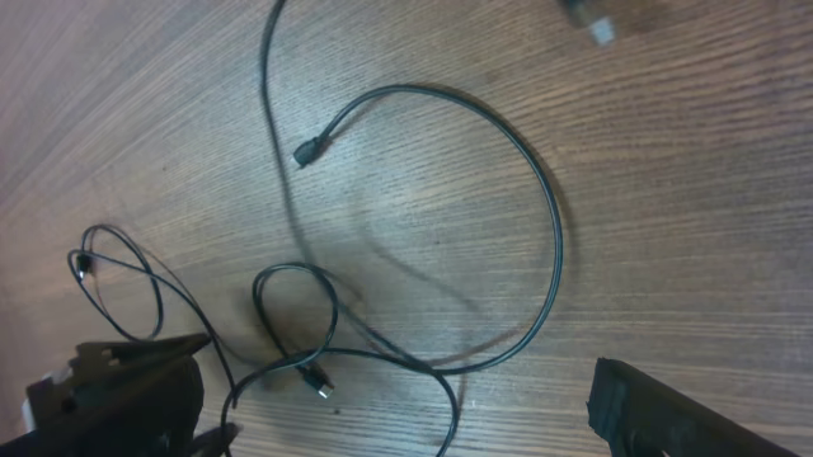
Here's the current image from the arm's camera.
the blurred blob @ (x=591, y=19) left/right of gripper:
right
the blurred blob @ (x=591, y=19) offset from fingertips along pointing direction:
11.2 centimeters
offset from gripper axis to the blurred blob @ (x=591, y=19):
right by 7.5 centimeters, up by 7.9 centimeters
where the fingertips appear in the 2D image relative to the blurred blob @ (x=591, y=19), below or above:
below
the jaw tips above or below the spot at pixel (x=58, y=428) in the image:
above
